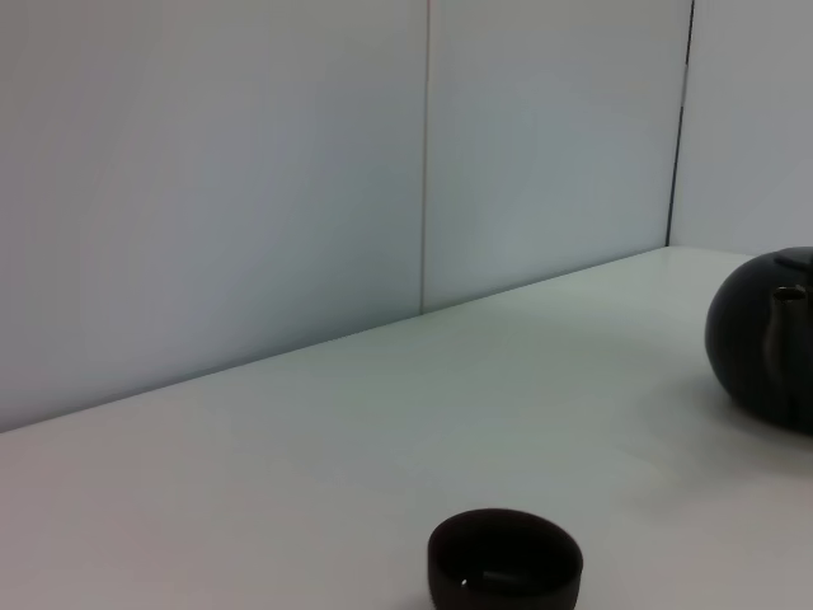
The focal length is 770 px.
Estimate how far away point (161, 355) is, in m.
0.493
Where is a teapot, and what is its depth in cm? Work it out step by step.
Location: (760, 314)
Edges: (759, 257), (759, 417)
Apparent size = 417 - 257 = 160 px
Real size ≈ 8.8 cm
Depth = focal length * real size / apparent size = 770 * 8.8 / 160 = 42.4 cm
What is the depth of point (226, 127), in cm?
48.8
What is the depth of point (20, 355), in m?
0.434
